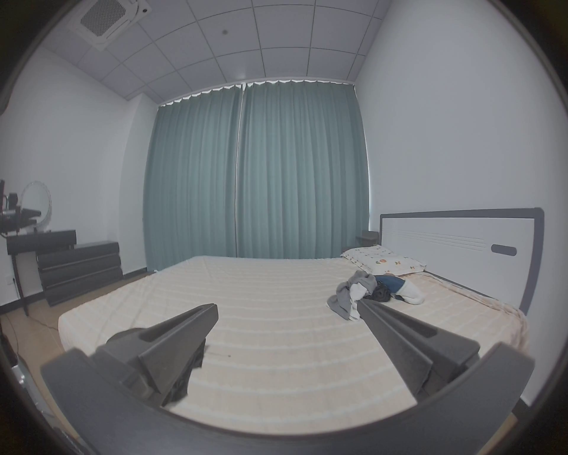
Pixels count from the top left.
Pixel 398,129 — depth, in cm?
107.0
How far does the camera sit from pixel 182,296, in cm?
66.1
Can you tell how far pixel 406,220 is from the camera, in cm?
109.3
